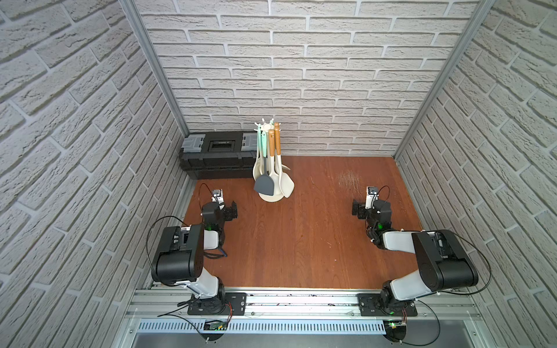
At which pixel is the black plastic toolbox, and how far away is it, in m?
(203, 155), 0.985 m
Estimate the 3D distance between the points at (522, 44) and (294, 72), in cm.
70.8
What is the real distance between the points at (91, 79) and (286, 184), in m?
0.73
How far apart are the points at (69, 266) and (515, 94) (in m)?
1.31
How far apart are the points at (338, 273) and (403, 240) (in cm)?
33.8
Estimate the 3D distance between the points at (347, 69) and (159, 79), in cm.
79.7
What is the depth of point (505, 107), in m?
0.64
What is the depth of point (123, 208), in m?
0.71
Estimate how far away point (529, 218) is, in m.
0.58
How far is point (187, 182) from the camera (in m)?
1.16
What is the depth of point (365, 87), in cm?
95.0
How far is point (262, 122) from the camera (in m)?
0.78
